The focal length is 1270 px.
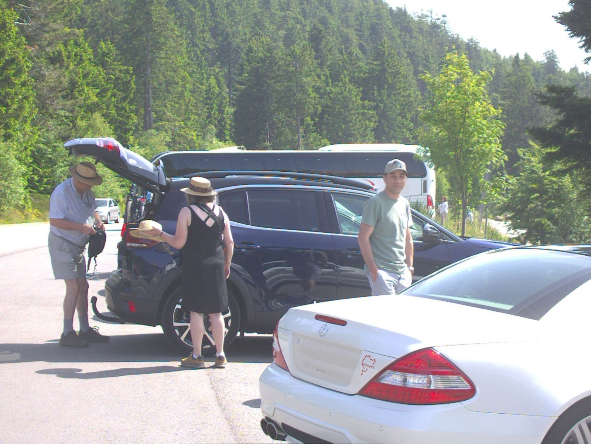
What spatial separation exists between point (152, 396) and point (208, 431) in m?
1.31

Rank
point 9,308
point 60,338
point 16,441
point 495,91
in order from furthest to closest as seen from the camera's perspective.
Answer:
point 495,91
point 9,308
point 60,338
point 16,441

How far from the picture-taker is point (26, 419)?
28.0ft

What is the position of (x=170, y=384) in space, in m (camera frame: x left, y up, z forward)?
(0.98, -1.26, 9.89)

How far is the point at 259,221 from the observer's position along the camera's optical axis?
1148cm

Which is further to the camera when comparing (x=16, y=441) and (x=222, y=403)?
(x=222, y=403)

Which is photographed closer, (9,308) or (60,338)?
(60,338)

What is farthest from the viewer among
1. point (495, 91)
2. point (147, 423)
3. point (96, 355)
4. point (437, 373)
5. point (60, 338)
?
point (495, 91)

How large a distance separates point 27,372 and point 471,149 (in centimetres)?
1800

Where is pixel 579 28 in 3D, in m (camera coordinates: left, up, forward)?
(-4.77, 3.22, 21.29)

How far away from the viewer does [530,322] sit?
5857 millimetres

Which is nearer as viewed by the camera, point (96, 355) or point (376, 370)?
point (376, 370)

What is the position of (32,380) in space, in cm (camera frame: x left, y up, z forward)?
(209, -124, 1001)

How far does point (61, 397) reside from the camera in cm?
936

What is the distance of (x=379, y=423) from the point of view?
5.46 m

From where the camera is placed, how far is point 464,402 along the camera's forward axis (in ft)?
17.6

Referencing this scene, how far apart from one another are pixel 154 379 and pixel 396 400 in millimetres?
5124

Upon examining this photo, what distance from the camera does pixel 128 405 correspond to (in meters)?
9.00

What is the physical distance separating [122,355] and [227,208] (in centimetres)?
188

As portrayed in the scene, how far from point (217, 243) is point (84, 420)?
2.55m

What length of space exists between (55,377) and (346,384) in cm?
493

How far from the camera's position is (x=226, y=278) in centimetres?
1056

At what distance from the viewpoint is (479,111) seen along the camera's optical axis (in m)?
26.6
